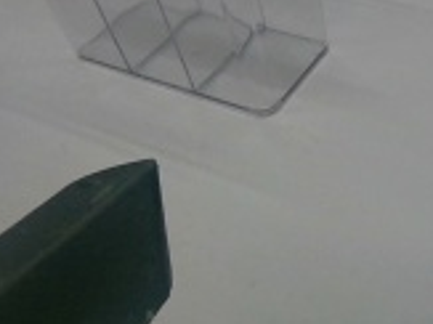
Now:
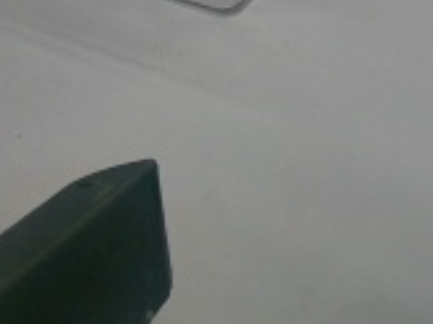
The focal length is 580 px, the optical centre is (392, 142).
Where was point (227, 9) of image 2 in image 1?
[264, 110]
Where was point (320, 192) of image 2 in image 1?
[350, 278]
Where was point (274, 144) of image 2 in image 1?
[309, 234]
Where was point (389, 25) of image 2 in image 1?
[408, 123]
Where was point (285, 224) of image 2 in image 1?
[320, 308]
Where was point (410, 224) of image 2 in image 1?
[432, 307]
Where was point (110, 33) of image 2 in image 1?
[161, 131]
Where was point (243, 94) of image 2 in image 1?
[280, 187]
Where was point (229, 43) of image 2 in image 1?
[267, 140]
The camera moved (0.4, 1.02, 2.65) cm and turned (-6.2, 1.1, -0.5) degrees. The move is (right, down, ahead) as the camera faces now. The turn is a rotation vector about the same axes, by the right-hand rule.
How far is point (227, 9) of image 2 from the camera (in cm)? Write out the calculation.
In image 1: (264, 110)
Lens distortion: small
With the camera's turn undone = (264, 110) rotated by (6.2, -1.1, 0.5) degrees = (251, 45)
Disparity in y = 45 - 9 = 36 px
Pixels from centre = 45 - 142 = -97 px
Depth = (focal length * move down - pixels from centre * move ahead) / disparity = (580 * 1.02 - (-97) * 2.65) / 36 = (591.6 - (-257.05)) / 36 = 848.65 / 36 = 23.6 cm
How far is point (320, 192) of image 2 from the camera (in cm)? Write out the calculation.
In image 1: (350, 278)
Lens distortion: small
With the camera's turn undone = (350, 278) rotated by (6.2, -1.1, 0.5) degrees = (339, 213)
Disparity in y = 213 - 192 = 21 px
Pixels from centre = 213 - 142 = 71 px
Depth = (focal length * move down - pixels from centre * move ahead) / disparity = (580 * 1.02 - 71 * 2.65) / 21 = (591.6 - 188.15) / 21 = 403.45 / 21 = 19.2 cm
